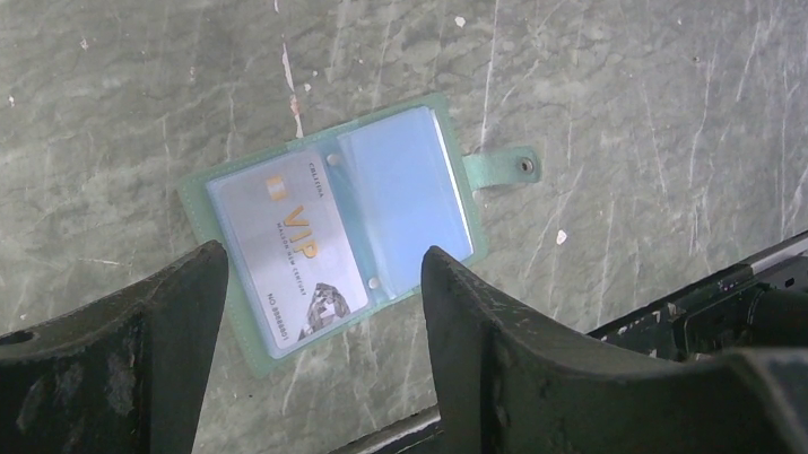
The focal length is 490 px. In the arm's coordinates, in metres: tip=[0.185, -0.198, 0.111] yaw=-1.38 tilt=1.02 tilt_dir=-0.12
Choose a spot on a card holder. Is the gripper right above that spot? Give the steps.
Card holder: pixel (329, 209)
Spot straight below the gripper: (245, 241)
Gap right in the image ≈ 0.044 m
Gap up in the image ≈ 0.016 m
Image right, in the arm's axes = (cos(yaw), sin(yaw)) = (cos(-1.38), sin(-1.38)) = (0.190, -0.982)
Image up, in the arm's axes = (-sin(yaw), cos(yaw)) = (0.982, 0.190)
Move = gap right × image right + gap up × image up = 0.044 × (0.190, -0.982) + 0.016 × (0.982, 0.190) = (0.024, -0.040) m
New position = tip + move = (0.185, -0.198) + (0.024, -0.040) = (0.209, -0.238) m
Length of the move = √(0.024² + (-0.040)²) = 0.047 m
Lined up (within 0.02 m)? 0.047 ≥ 0.02, so no
